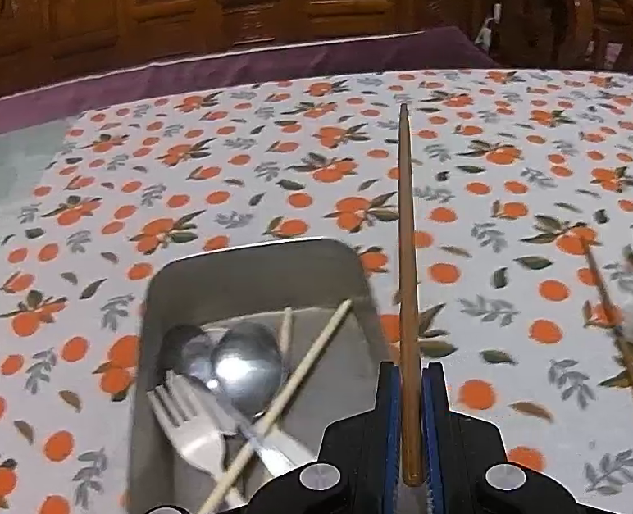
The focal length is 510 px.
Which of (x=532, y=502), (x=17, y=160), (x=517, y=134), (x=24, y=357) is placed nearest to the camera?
(x=532, y=502)

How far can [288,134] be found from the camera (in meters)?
0.524

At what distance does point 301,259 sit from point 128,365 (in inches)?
5.08

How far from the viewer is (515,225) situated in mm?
374

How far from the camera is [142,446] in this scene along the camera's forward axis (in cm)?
20.7

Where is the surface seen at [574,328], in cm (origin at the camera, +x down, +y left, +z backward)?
(4.6, -16.2, -28.8)

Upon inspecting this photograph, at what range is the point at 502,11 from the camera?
98.1 centimetres

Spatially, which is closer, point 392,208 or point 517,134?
point 392,208

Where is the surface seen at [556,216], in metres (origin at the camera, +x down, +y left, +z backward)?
(-0.033, -0.196, -0.380)

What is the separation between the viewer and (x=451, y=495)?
0.071 m

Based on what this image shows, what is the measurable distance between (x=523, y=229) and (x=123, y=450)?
32.3 centimetres

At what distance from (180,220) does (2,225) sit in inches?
8.42

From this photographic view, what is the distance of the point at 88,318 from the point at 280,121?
1.032 feet

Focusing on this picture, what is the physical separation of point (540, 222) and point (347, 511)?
356 millimetres

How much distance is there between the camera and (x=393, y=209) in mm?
403

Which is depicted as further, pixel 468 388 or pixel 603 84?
pixel 603 84

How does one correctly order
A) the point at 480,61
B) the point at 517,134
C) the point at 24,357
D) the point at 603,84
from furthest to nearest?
the point at 480,61, the point at 603,84, the point at 517,134, the point at 24,357

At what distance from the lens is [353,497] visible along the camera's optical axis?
76mm

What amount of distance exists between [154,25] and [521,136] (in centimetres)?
104.4

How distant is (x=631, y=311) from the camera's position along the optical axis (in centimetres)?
29.1

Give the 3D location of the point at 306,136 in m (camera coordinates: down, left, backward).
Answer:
(-0.124, 0.013, -0.515)

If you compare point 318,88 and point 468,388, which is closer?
point 468,388

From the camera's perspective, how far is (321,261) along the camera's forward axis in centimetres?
29.6
